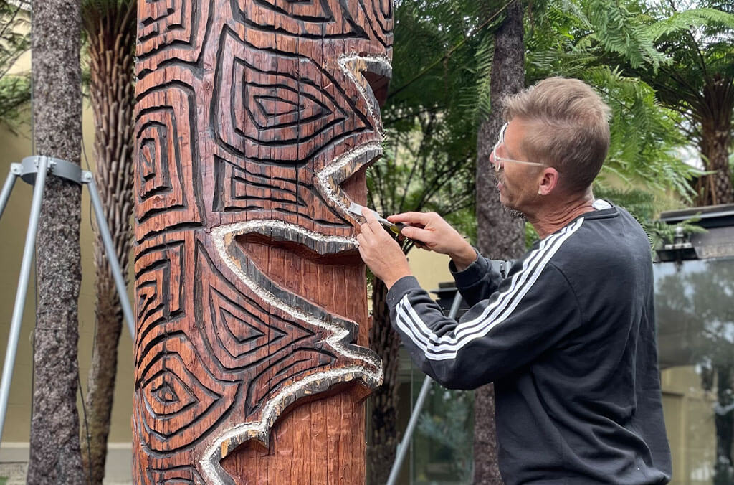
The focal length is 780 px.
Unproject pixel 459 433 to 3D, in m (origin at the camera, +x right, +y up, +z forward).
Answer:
(1.03, -2.14, 8.79)

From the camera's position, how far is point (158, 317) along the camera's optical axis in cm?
223

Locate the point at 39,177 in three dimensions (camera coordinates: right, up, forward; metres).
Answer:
(-1.49, 0.30, 3.57)

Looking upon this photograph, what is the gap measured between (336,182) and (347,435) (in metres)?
0.74

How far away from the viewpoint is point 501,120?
491 centimetres

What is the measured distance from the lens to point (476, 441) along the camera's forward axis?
16.6 feet

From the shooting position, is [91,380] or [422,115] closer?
[91,380]

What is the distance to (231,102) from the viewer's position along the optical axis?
7.34 ft

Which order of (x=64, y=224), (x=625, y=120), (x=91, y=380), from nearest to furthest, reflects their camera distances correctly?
(x=64, y=224)
(x=625, y=120)
(x=91, y=380)

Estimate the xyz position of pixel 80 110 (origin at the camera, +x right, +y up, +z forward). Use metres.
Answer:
(-1.66, 0.76, 4.55)

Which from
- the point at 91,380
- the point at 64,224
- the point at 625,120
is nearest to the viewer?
the point at 64,224

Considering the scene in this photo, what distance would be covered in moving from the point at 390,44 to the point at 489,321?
1.18 m

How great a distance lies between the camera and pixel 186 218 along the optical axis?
7.27 feet

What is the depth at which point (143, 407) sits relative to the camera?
227cm

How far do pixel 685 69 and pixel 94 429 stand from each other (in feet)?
20.0

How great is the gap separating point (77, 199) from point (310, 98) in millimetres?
2406

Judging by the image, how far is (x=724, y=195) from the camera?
8.69 m

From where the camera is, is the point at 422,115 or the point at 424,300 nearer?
the point at 424,300

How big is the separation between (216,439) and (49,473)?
2.72m

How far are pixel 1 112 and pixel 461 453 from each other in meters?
6.38

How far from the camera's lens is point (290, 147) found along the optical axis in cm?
226

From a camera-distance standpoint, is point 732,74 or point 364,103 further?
point 732,74

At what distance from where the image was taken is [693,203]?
421 inches
